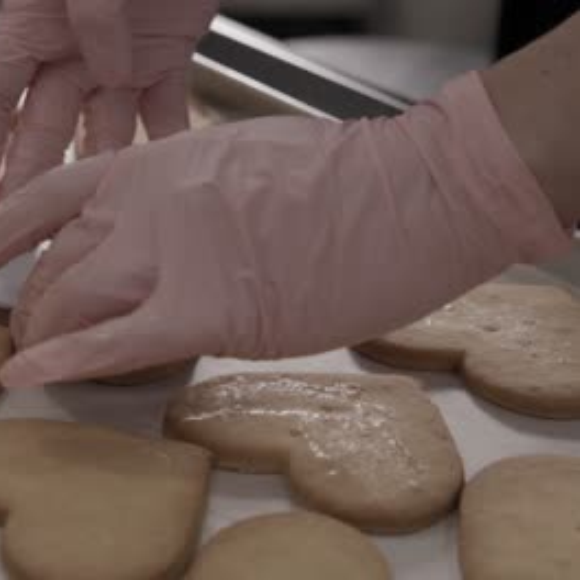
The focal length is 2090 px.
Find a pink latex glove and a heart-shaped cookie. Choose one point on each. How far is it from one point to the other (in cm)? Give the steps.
Pink latex glove: at (262, 238), depth ≈ 62.1 cm
Heart-shaped cookie: at (330, 442), depth ≈ 63.1 cm
Offset in the image plane ≈ 6.5 cm
Depth offset = 63.1 - 62.1 = 1.0 cm
Straight-line distance = √(offset in the image plane² + depth offset²) = √(6.5² + 1.0²) = 6.6 cm
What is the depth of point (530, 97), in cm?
61.2
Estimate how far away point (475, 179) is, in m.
0.612
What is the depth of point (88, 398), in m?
0.663
